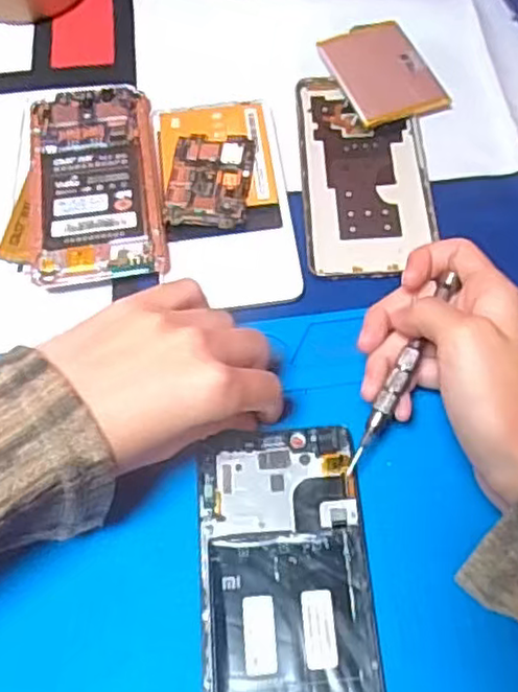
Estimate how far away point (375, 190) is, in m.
0.421
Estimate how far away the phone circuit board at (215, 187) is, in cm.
41.5
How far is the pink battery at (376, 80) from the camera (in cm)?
45.5
